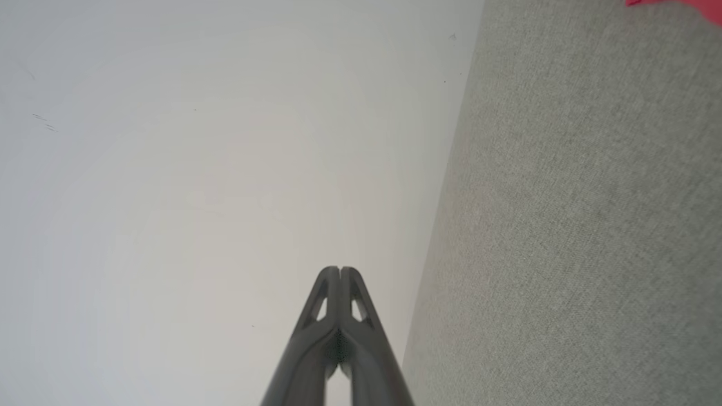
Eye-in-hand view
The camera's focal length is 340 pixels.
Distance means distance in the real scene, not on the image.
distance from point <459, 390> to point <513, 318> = 12.6 cm.
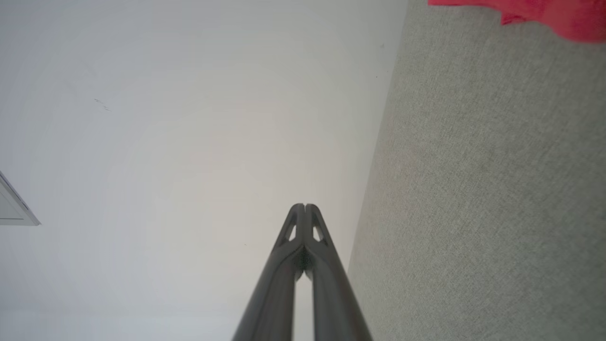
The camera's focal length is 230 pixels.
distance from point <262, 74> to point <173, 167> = 30.6 cm.
